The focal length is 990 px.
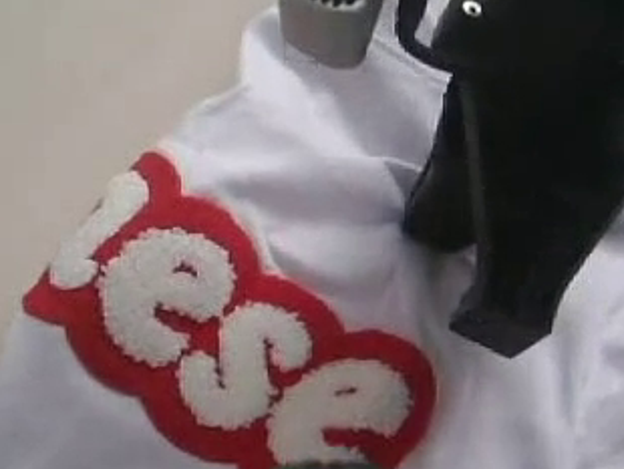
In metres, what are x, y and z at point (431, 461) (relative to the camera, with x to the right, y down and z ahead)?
(0.036, 0.068, 0.293)

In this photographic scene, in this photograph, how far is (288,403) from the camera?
29.5 cm

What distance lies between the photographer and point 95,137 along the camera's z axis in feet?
1.29

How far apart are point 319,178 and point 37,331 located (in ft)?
0.32

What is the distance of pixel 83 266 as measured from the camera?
305mm

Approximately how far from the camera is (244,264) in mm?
305

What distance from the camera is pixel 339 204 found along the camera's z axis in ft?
1.02

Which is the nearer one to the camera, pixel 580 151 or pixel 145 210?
pixel 580 151

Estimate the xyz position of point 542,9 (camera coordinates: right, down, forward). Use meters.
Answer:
(0.045, -0.044, 0.195)

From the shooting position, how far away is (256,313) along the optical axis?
301 millimetres

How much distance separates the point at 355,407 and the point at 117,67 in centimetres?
18.9

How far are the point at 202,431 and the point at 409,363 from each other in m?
0.07

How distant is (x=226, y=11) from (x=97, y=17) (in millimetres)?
54

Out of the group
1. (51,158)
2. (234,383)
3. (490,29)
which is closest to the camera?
(490,29)

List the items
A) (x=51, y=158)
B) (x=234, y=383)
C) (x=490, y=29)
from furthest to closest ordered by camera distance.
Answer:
(x=51, y=158) > (x=234, y=383) > (x=490, y=29)

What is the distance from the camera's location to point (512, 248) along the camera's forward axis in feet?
0.73

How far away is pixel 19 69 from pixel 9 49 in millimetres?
11

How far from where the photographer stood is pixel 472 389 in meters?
0.30

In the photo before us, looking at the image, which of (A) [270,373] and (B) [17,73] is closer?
(A) [270,373]

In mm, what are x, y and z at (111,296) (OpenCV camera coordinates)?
(-61, 19, 302)

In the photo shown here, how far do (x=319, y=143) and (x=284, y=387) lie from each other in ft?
0.26

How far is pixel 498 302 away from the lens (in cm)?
23.1

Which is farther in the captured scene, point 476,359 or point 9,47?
point 9,47
